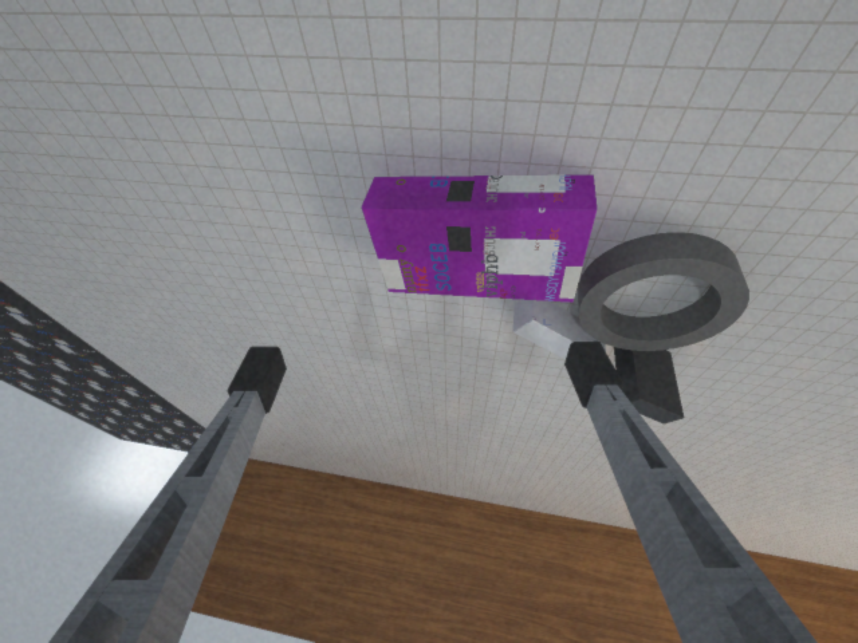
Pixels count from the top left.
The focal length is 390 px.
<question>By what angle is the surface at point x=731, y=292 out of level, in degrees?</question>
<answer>0°</answer>
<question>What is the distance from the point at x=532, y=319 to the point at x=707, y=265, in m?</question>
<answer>0.117 m</answer>
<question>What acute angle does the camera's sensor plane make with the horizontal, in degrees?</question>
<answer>55°</answer>
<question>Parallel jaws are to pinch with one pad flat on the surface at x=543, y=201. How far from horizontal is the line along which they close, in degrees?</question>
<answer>1°</answer>
